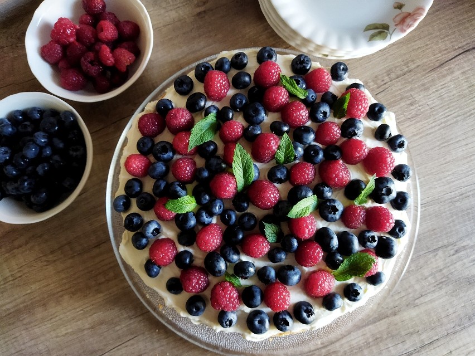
> Quick question, how long is the mint leaf near column 242, row 167? Round it.
4 cm
> Confirm or deny: the mint leaf near column 242, row 167 is wider than 3 cm.
no
> Give me the width of the fruit cake near column 265, row 194, please. Round it.
25 cm
> What does the fresh raspberry near column 263, row 194 measure across? Round it.
2 cm
